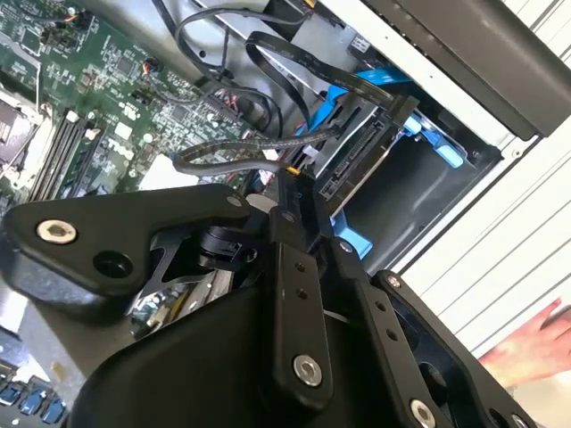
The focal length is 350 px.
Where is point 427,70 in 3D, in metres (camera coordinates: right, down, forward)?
(0.067, -0.066, 0.164)

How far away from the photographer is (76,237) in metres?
0.073

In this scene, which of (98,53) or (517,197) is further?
(517,197)

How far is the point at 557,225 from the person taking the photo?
1.202ft

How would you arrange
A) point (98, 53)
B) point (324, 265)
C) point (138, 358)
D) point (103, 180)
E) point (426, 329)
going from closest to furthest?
point (138, 358)
point (426, 329)
point (324, 265)
point (98, 53)
point (103, 180)

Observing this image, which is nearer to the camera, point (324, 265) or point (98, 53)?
point (324, 265)

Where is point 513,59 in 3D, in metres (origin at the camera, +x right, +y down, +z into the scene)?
(0.106, -0.071, 0.162)

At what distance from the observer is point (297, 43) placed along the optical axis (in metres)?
0.225

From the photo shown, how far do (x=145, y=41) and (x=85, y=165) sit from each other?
0.431 ft

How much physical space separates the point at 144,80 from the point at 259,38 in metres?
0.166

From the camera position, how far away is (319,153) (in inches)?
9.70

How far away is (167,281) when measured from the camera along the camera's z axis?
105mm

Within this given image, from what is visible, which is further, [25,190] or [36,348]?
[25,190]

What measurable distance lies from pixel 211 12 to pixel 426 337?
21.7cm

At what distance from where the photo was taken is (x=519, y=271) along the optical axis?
15.45 inches

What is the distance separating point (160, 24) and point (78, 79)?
0.293 feet

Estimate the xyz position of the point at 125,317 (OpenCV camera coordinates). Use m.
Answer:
(-0.033, 0.022, 0.073)

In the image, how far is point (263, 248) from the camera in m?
0.110

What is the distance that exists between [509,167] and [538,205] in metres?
0.227

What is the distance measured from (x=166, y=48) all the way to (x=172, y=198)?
0.873 feet

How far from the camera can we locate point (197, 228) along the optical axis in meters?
0.101

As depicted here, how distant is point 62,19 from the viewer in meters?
0.293

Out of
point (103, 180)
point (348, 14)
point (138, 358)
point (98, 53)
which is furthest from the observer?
point (103, 180)
